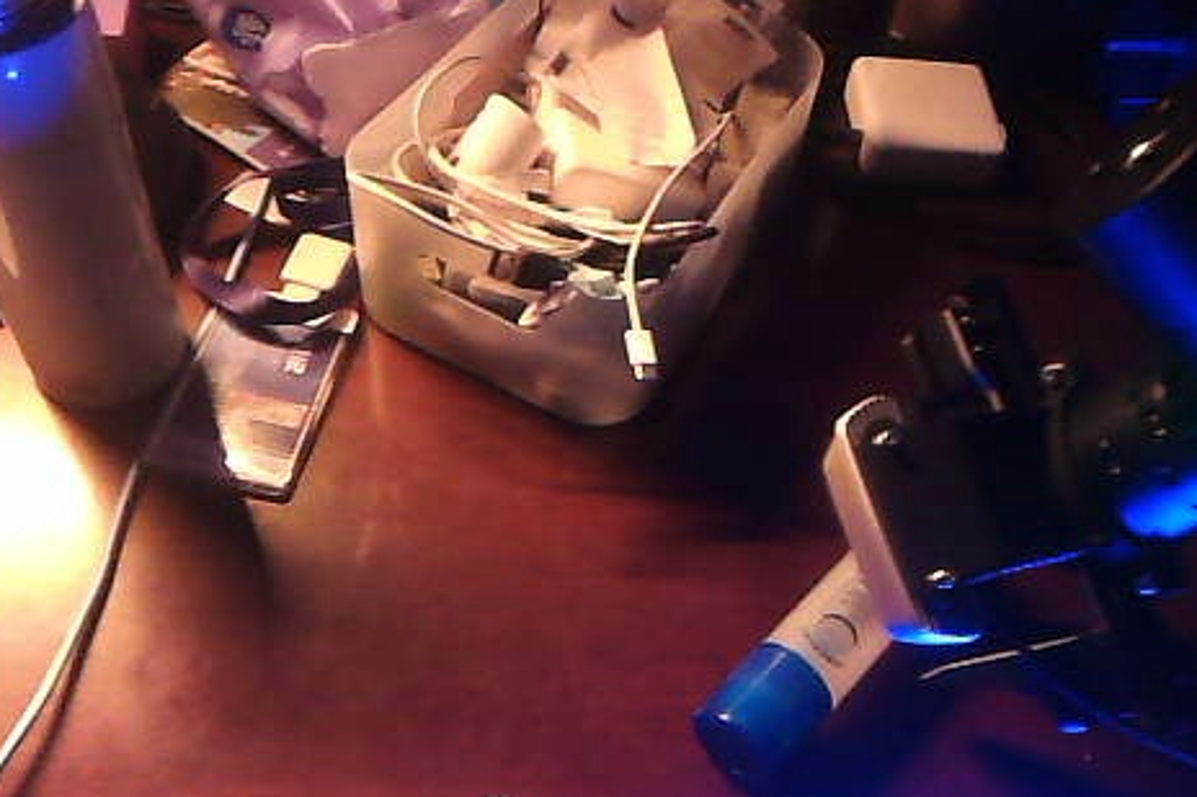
The real width of the blue cap is roughly 3.5 cm.
The real-world distance between the blue cap seen at (772, 702) and the white power adapter seen at (919, 112) is approximately 38.0 cm.
Measured across, the white power adapter seen at (919, 112) comes to 8.7 cm.
